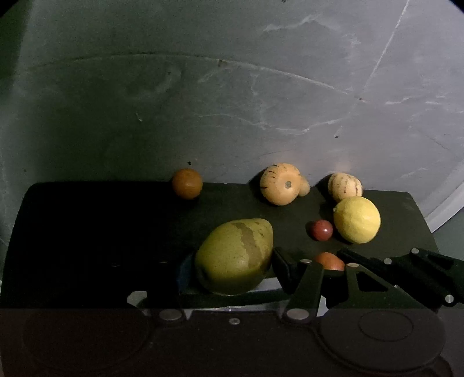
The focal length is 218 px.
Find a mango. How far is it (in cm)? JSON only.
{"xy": [235, 255], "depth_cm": 12.7}
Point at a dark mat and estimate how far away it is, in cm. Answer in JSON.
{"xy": [100, 232], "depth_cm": 17.5}
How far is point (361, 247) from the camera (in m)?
0.242
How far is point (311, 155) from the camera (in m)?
0.236
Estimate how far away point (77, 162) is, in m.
0.177
